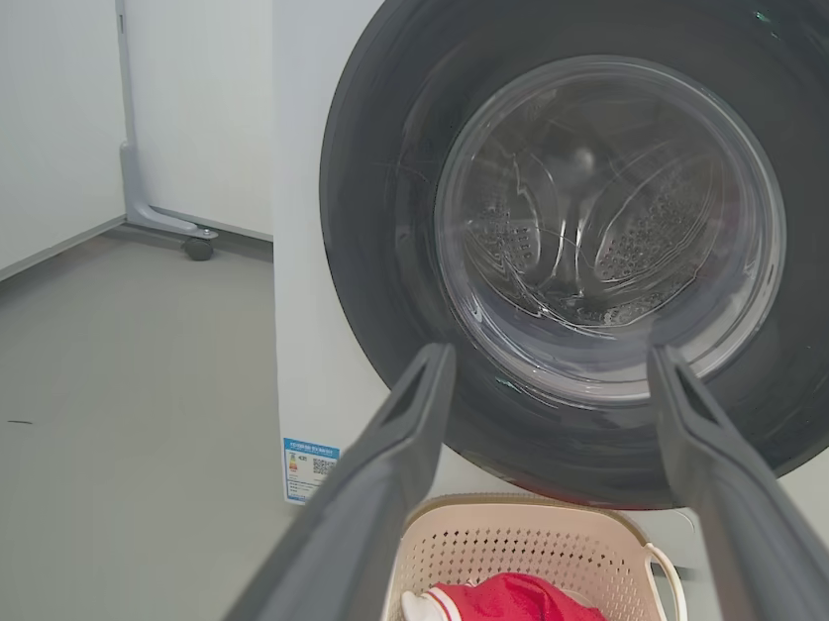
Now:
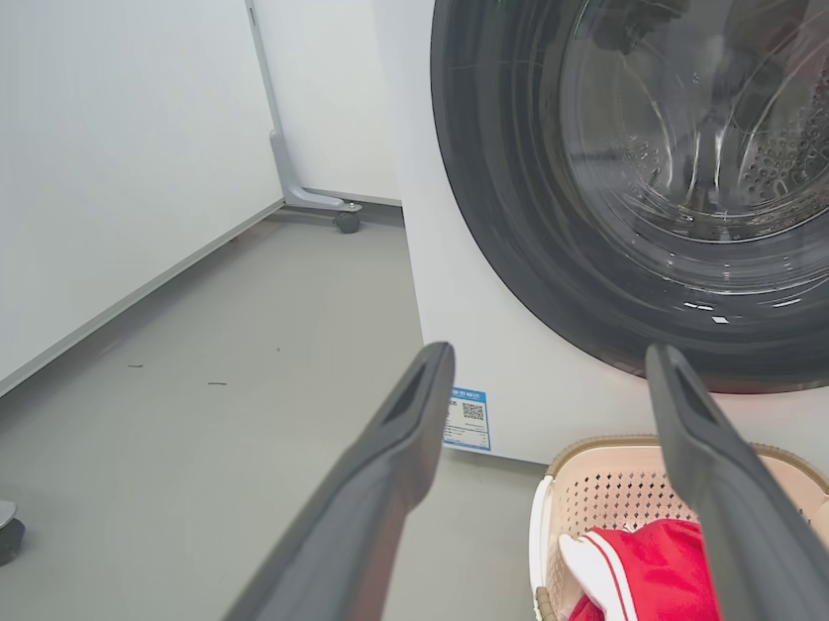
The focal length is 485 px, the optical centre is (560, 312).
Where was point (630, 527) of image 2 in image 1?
[473, 582]
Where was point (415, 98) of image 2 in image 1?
[303, 170]
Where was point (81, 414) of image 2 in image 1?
out of view
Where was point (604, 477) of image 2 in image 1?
[452, 534]
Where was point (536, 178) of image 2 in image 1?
[412, 257]
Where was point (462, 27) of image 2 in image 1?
[358, 123]
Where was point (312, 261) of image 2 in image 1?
[151, 289]
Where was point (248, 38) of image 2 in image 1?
[113, 43]
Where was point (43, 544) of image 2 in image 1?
out of view
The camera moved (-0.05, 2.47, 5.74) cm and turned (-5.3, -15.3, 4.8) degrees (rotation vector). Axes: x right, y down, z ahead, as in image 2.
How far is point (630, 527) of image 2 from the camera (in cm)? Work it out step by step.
Match in image 1: (473, 582)
Lens distortion: small
With the camera's turn undone = (473, 582) rotated by (5.3, 15.3, -4.8) degrees = (624, 525)
Shift in x = 624 - 630 = -6 px, too small to triangulate
Estimated depth ≈ 53.7 cm
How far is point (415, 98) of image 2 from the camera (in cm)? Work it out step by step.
Match in image 1: (303, 170)
Lens distortion: small
With the camera's turn undone = (303, 170) rotated by (5.3, 15.3, -4.8) degrees = (435, 152)
Shift in y = 152 - 98 = 54 px
Pixels from centre = 152 - 312 = -160 px
Depth = (focal length * move down - pixels from centre * move ahead) / shift = (485 * 2.47 - (-160) * 5.74) / 54 = (1197.95 - (-918.4)) / 54 = 2116.35 / 54 = 39.2 cm
